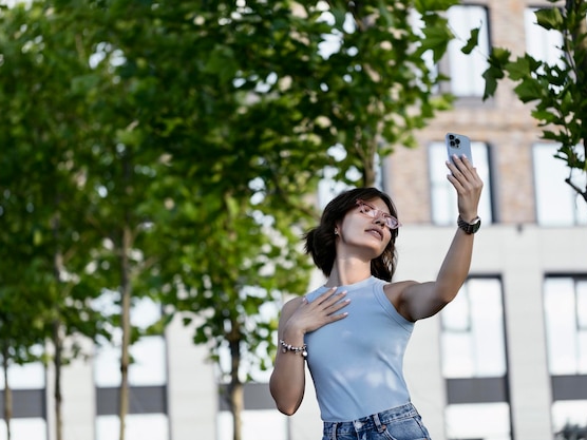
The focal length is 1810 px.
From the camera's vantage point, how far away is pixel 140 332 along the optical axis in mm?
31581

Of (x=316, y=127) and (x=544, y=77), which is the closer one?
(x=544, y=77)

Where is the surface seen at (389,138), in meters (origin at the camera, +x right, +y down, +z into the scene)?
(1.05, -0.89, 19.89)

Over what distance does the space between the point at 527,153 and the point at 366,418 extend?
38.5 metres

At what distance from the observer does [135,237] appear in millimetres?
30328

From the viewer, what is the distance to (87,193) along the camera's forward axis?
29605 mm

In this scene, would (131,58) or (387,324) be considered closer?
(387,324)

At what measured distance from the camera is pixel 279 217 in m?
27.3

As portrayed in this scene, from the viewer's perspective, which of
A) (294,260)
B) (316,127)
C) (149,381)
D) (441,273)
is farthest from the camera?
(149,381)

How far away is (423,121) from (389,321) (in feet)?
44.4

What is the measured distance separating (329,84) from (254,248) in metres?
9.63

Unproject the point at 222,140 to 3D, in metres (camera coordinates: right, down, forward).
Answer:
(-0.73, -0.81, 18.45)

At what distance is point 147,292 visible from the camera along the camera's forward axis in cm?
2994

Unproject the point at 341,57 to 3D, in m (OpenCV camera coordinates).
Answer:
(0.44, -1.50, 16.70)

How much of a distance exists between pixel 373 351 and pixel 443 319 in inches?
1493

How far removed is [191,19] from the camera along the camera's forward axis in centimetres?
1719

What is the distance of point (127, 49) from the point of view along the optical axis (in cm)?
2279

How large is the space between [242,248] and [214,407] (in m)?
19.2

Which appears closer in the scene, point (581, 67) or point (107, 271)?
point (581, 67)

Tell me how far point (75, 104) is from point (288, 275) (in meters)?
4.96

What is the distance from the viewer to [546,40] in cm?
4446

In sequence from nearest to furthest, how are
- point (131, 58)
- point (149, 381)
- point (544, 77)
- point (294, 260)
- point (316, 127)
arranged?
point (544, 77) < point (316, 127) < point (131, 58) < point (294, 260) < point (149, 381)

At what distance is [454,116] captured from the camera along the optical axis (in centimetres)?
4520
